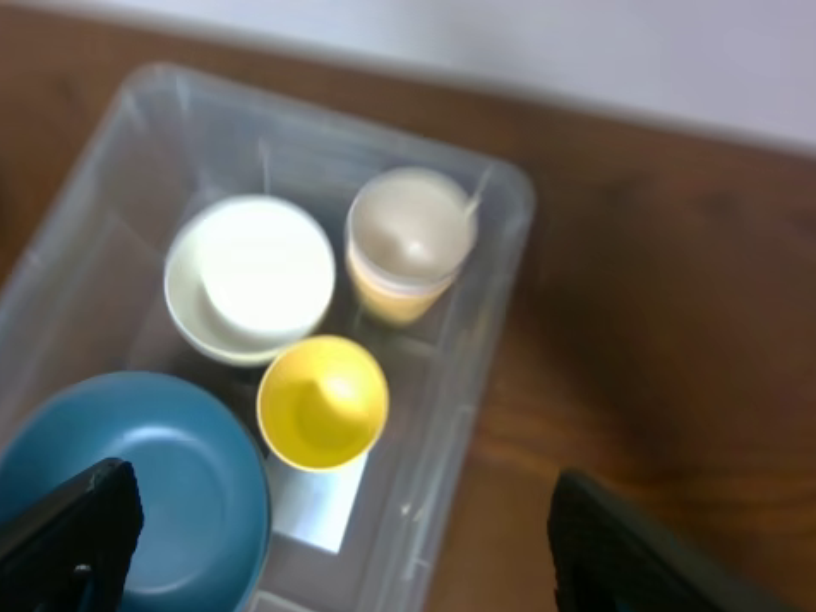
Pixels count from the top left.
In which direction, left or right, would the blue bowl at [144, 419] travel across the frame if it were brought toward the middle?
Right
A puck slides from the blue bowl at [144, 419] horizontally toward the left border of the image. Will it go over the image's central vertical line?
No
